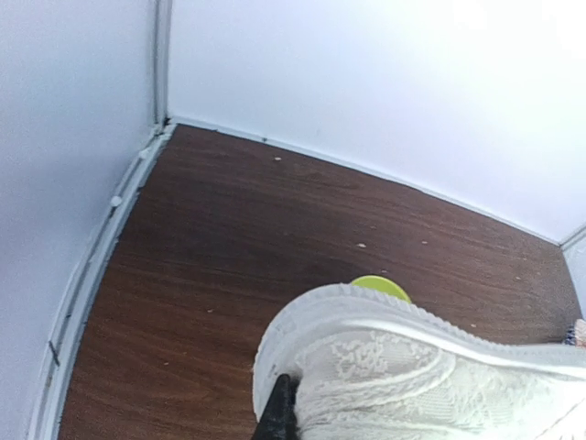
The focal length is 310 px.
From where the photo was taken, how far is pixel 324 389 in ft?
0.265

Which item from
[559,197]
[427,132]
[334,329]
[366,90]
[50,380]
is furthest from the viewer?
[559,197]

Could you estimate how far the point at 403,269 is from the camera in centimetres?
49.1

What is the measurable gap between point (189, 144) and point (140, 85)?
137mm

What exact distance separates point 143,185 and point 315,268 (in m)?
0.292

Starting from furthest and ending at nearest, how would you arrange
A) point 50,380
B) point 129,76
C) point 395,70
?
point 395,70, point 129,76, point 50,380

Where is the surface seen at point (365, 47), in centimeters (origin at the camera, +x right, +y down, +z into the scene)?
(10.3, -28.9, 42.5)

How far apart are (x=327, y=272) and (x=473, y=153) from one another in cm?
40.5

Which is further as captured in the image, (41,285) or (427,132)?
(427,132)

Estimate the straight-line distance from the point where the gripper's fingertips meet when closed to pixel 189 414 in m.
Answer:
0.279

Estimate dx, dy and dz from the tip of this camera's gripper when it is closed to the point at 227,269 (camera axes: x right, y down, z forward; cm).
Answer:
(-9.9, 0.0, 30.9)

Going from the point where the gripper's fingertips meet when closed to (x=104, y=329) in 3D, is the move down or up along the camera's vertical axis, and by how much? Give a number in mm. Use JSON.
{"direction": "down", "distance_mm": 67}

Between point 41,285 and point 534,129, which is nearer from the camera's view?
point 41,285

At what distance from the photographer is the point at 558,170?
21.72 inches

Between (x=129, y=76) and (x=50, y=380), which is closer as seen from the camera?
(x=50, y=380)

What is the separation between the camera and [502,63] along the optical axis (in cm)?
40.2

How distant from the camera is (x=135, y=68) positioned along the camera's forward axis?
38.3 cm

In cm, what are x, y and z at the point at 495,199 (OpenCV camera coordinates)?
(47.7, -7.3, 65.1)

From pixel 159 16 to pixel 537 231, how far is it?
1029 mm

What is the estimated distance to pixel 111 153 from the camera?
0.393 metres

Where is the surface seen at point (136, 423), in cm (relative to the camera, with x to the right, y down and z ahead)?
(-18.2, 21.5, 26.2)

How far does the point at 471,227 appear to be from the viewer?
0.614 meters

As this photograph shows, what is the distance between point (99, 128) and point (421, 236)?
55.9 cm

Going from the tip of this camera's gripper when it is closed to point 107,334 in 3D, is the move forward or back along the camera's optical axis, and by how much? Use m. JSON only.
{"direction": "forward", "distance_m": 0.212}

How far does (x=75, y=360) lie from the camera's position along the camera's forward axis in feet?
0.896

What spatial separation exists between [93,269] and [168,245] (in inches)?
4.37

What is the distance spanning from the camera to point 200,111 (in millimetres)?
537
